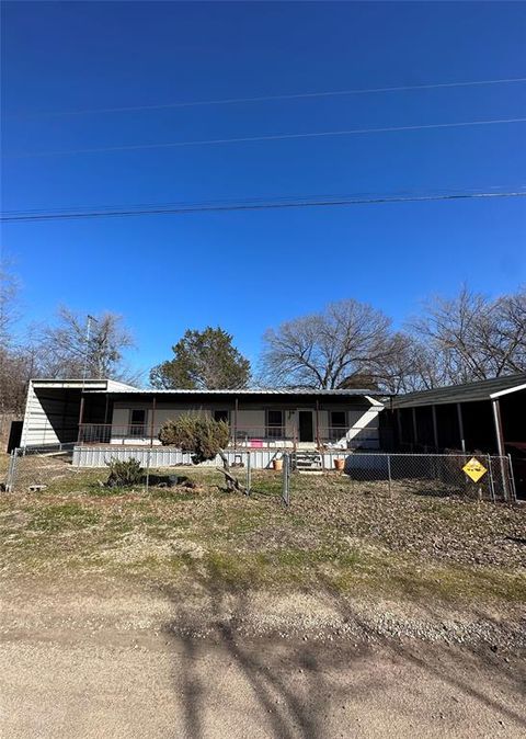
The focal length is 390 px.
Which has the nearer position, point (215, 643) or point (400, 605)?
point (215, 643)

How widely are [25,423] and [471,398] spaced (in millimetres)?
20785

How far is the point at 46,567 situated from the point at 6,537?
6.19ft

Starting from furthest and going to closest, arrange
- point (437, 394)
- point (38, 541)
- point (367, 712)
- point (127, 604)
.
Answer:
point (437, 394) > point (38, 541) > point (127, 604) > point (367, 712)

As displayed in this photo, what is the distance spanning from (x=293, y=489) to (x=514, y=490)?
5863 mm

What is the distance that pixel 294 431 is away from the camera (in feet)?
65.3

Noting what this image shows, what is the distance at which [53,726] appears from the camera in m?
2.45

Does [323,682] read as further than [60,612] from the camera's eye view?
No

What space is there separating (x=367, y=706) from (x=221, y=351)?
1411 inches

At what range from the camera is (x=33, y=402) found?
20.8 m

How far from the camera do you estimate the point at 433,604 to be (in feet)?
14.2

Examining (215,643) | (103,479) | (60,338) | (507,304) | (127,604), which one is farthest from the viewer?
(60,338)

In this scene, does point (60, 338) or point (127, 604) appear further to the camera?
point (60, 338)

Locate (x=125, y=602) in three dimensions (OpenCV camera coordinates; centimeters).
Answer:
(-152, 257, 427)

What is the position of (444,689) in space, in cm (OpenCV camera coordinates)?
(137, 241, 292)

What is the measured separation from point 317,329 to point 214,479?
86.1 ft

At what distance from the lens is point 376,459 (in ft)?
59.9

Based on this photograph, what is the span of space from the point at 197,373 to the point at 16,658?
115ft

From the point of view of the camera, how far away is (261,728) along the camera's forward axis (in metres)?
2.49

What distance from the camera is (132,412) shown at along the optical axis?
21.5m

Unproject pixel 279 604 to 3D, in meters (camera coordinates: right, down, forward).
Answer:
(0.19, 2.61, 4.29)

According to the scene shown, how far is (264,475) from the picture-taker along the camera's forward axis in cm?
1528

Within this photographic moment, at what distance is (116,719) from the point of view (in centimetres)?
252
